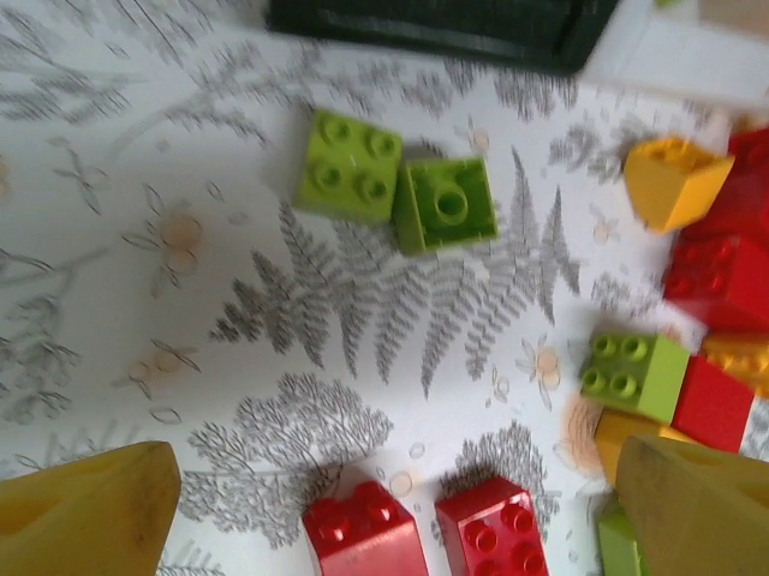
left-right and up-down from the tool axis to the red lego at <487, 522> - 3.4 cm right, 7.7 cm down
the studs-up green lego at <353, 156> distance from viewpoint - 15.7 cm
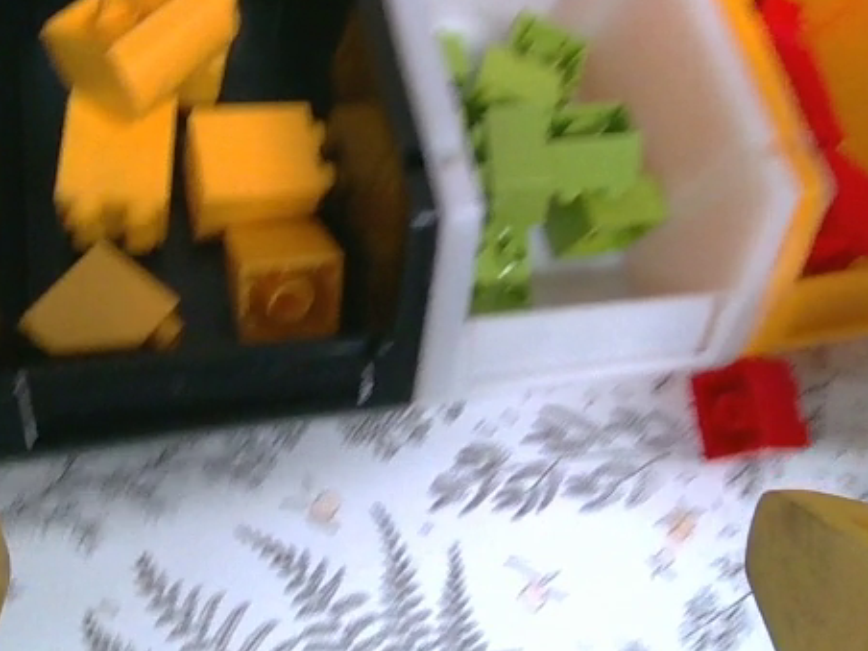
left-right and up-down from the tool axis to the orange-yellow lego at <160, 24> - 5.9 cm left, 3.9 cm up
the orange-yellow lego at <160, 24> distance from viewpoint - 21.0 cm
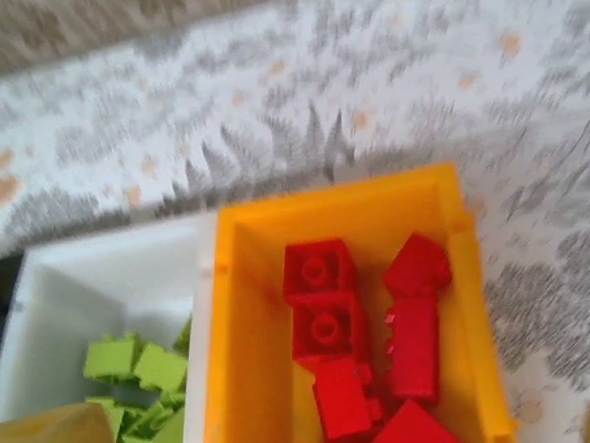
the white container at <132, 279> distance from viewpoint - 29.4 cm
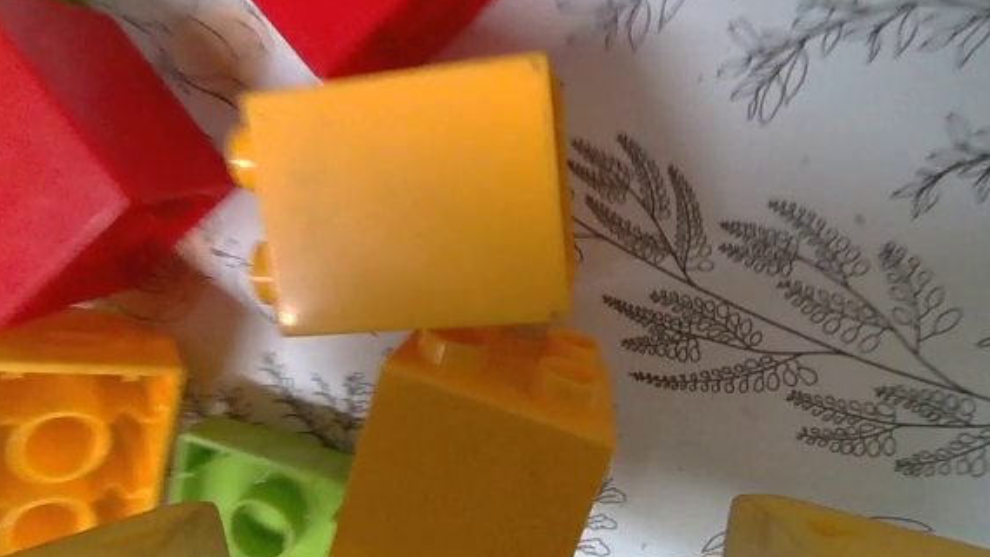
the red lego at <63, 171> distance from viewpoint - 9.1 cm
